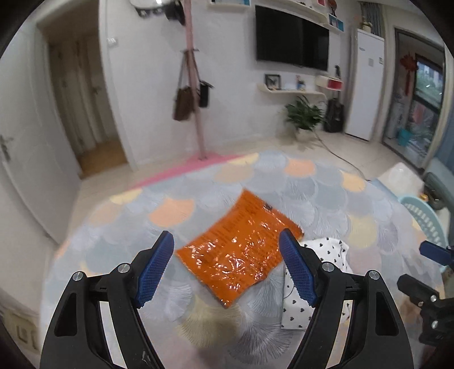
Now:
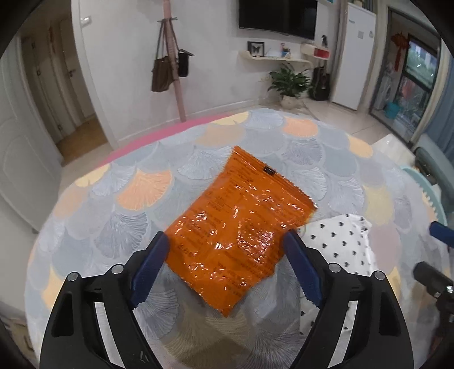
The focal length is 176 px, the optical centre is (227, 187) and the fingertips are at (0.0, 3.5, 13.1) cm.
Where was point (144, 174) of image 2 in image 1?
[172, 200]
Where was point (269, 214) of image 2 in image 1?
[266, 236]
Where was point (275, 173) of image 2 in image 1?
[272, 208]
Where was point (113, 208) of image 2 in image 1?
[145, 223]
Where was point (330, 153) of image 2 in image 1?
[323, 189]
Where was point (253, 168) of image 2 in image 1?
[255, 205]
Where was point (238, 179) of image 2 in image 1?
[244, 211]
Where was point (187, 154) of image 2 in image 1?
[206, 187]
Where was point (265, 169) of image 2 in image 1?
[265, 206]
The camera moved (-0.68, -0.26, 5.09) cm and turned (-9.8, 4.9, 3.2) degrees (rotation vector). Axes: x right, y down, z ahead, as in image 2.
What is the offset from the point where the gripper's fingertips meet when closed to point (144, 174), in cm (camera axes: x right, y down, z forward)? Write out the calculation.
Match in image 1: (172, 200)
Lens distortion: too large to triangulate
Depth by eye ≈ 16.2 cm
Right of the camera ≈ -8.3 cm
Down from the camera ≈ -1.4 cm
From the fingertips = (right, down, depth) − fingertips = (-8.3, -1.4, 16.2) − (0.0, 3.5, 13.1) = (-8.3, -4.9, 3.1) cm
Would the fingertips close on that exact spot? no
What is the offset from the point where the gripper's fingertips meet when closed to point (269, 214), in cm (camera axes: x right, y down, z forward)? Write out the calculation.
Match in image 1: (266, 236)
Lens distortion: small
With the camera's turn undone = (266, 236) rotated by (9.8, -4.9, -3.2) degrees = (251, 203)
Parallax in x = 251 − 269 = -18 px
Pixels from centre = 251 − 227 = 24 px
Depth = (focal length × move right − pixels from centre × move ahead) ÷ parallax = (176 × (-0.68) − 24 × 5.09) ÷ (-18) = (-119.68 − 122.16) ÷ (-18) = -241.84 ÷ (-18) = 13.4 cm
Right of the camera = (x − centre x) × depth ÷ focal length = (269 − 227) × 13.4 ÷ 176 = 3.2 cm
Down from the camera = (y − centre y) × depth ÷ focal length = (214 − 187) × 13.4 ÷ 176 = 2.1 cm
From the fingertips = (right, down, depth) − fingertips = (3.2, 2.1, 13.4) − (0.0, 3.5, 13.1) = (3.2, -1.4, 0.3) cm
Would the fingertips close on that exact spot? maybe
